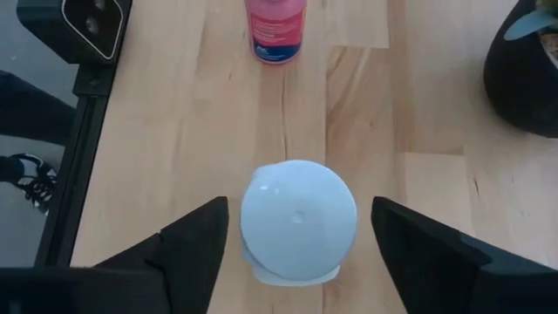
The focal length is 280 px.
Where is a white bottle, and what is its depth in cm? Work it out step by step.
Pixel: (299, 206)
Edge pixels: (299, 160), (299, 285)
Apparent size = 285 − 160 = 125 px
Real size ≈ 4.1 cm
Depth = focal length × real size / apparent size = 280 × 4.1 / 125 = 9.2 cm
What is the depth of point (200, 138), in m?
0.189
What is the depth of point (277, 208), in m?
0.093
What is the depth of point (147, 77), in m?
0.201
